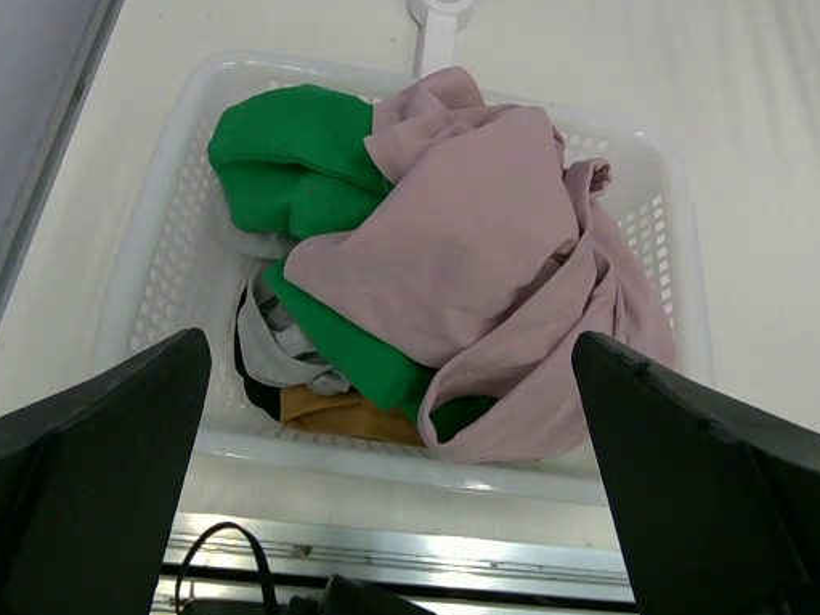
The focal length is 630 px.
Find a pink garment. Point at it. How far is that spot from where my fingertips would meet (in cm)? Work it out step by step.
Where the fingertips would meet: pixel (397, 341), depth ≈ 14.9 cm
Pink garment: pixel (490, 257), depth ≈ 31.2 cm
Forward = object depth − fingertip depth = 31.2 − 14.9 = 16.3 cm
Right of the fingertips ≈ 4.4 cm
Down from the fingertips ≈ -2.0 cm
Straight-line distance = √(forward² + right² + down²) = √(16.3² + 4.4² + (-2.0)²) = 17.0 cm
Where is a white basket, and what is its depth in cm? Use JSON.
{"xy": [175, 278], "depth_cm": 38.8}
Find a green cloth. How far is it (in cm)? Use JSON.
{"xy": [297, 174], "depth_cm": 36.3}
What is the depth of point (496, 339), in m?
0.32
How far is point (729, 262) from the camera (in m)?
0.54
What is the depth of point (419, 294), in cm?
32.3
